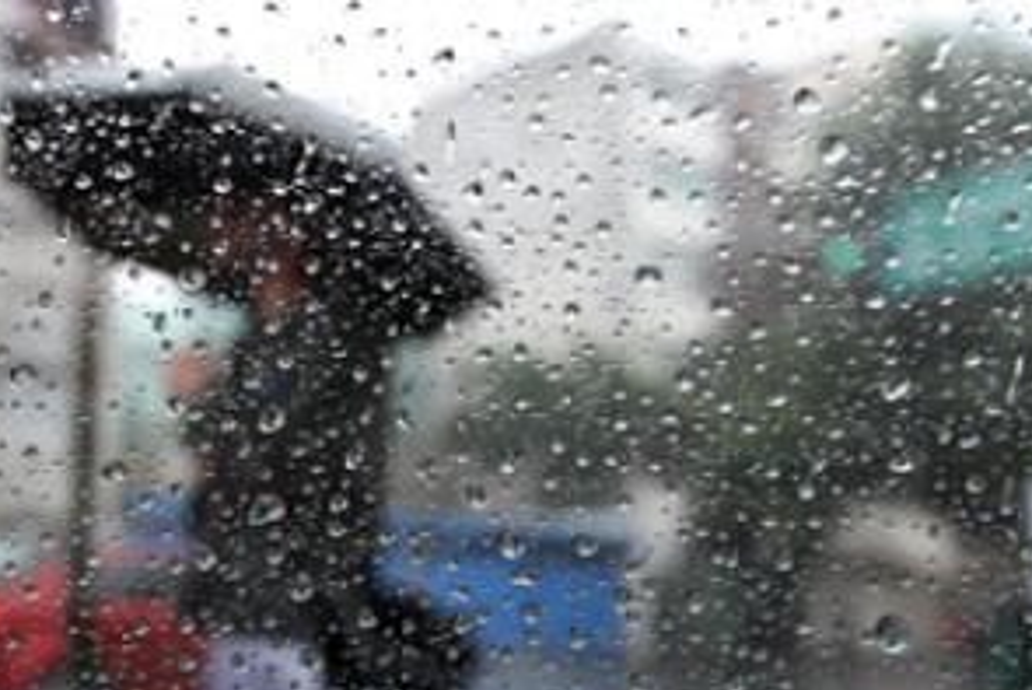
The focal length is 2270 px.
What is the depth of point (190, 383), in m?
4.976
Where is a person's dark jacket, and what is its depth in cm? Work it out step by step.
Pixel: (288, 478)
Opposite edges: (253, 632), (323, 309)
Apparent span = sqrt((323 - 253)^2 + (632 - 309)^2) = 330 px
True span ≈ 72.3 cm
Distance from the camera = focal length * true span / apparent span = 2270 * 72.3 / 330 = 497.3 cm
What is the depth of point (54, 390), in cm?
491.7
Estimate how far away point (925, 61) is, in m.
5.130
